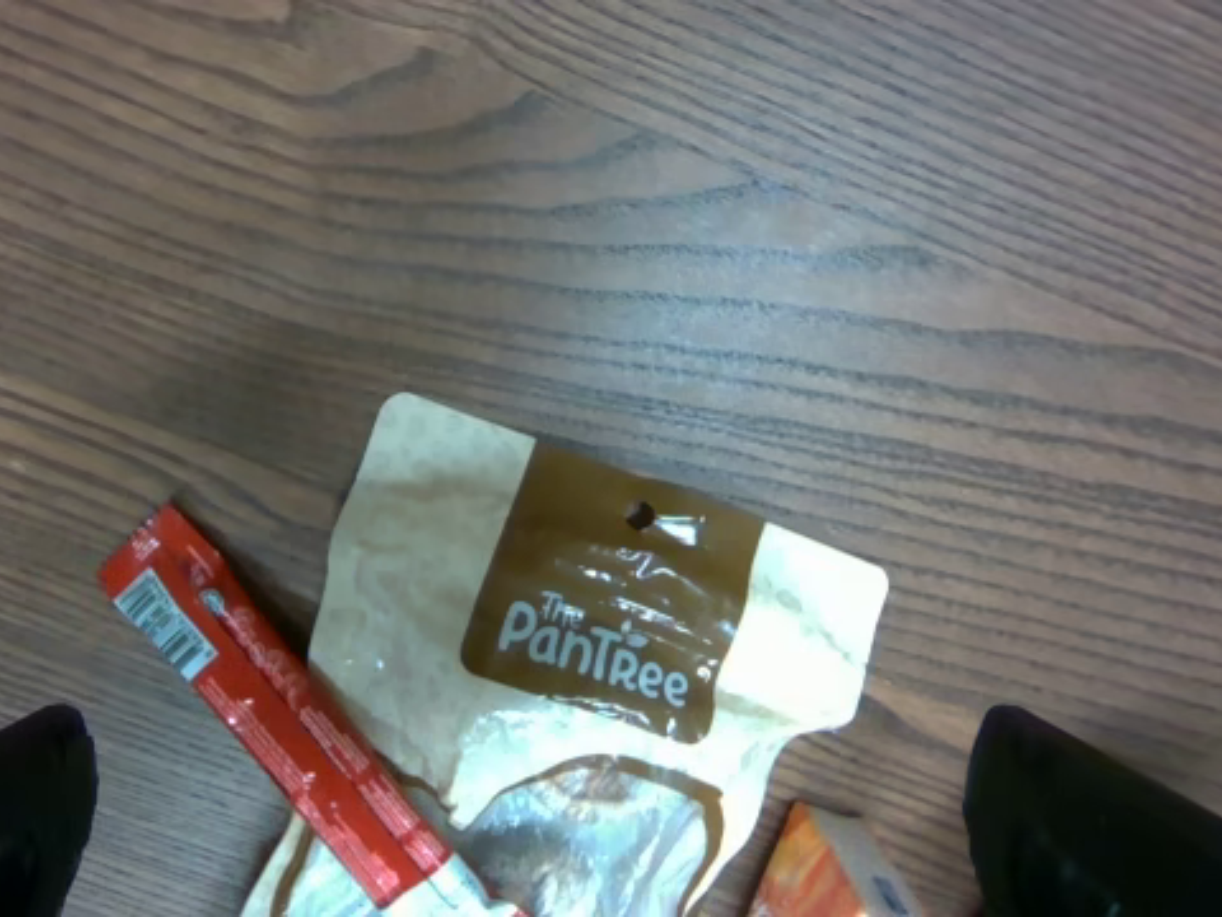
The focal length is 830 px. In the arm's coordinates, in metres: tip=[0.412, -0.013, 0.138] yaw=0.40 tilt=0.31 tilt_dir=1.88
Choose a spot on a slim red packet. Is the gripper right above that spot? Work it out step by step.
Slim red packet: at (171, 587)
Where the gripper would land: (500, 515)
Error right in the image ≈ -0.093 m
Error up in the image ≈ -0.023 m
Image right, in the arm's axes = (cos(yaw), sin(yaw)) = (cos(0.40), sin(0.40)) = (0.921, 0.389)
Image up, in the arm's axes = (-sin(yaw), cos(yaw)) = (-0.389, 0.921)
Move = error right * image right + error up * image up = -0.093 * (0.921, 0.389) + (-0.023) * (-0.389, 0.921) = (-0.077, -0.057) m
New position = tip + move = (0.412, -0.013) + (-0.077, -0.057) = (0.335, -0.070) m
Distance to move = sqrt((-0.077)^2 + (-0.057)^2) = 0.096 m
Lined up (within 0.02 m)? 0.096 >= 0.02, so no
